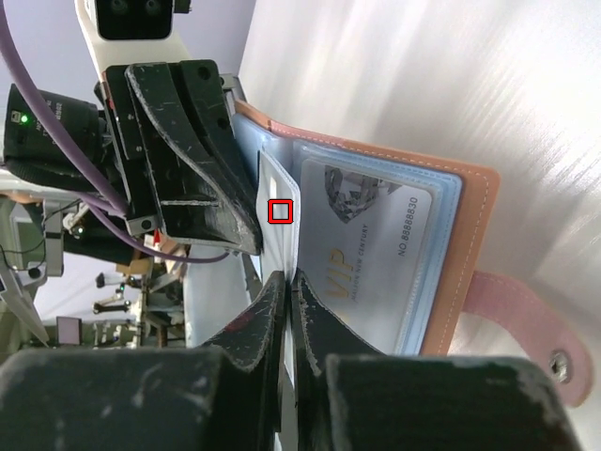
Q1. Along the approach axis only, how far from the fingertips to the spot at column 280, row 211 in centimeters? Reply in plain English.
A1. Looks like 1.5 centimetres.

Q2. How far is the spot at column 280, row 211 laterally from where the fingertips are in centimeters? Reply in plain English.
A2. Approximately 0.4 centimetres left.

